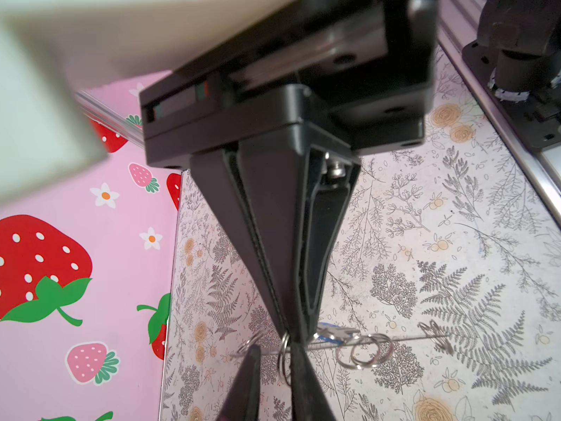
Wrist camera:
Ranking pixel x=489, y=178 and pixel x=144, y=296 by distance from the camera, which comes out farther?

pixel x=144, y=296

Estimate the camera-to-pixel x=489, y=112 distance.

344 millimeters

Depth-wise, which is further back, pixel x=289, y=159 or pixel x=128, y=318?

pixel x=128, y=318

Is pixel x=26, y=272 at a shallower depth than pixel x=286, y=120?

nope

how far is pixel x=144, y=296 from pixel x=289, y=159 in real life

662 millimeters

